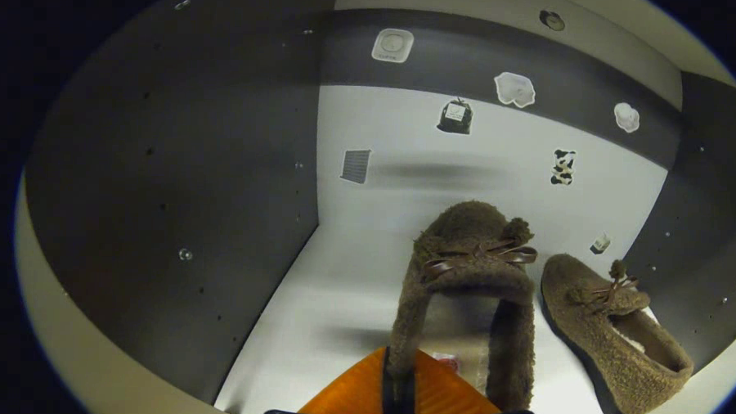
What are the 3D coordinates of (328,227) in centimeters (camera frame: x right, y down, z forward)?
(-4.9, 2.8, 31.9)

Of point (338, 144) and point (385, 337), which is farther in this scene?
point (338, 144)

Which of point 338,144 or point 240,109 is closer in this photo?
point 240,109

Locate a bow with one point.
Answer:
(477, 255)

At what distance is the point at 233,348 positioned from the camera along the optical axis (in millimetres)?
143

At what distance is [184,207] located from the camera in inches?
4.08

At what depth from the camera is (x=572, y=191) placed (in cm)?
24.5

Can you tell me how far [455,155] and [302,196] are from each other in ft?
0.538

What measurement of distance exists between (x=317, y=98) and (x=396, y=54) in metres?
0.093

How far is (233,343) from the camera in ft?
0.473

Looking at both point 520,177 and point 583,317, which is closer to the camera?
point 583,317

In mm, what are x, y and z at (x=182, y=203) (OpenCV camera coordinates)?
(-88, -5, 102)

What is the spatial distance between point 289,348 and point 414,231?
20.5cm

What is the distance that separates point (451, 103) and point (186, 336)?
0.966 ft

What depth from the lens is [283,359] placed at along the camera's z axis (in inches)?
6.01

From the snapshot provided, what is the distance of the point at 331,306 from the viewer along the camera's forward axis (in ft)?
0.675

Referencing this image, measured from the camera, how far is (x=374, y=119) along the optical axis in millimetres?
256

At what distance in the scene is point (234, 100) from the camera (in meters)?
0.125
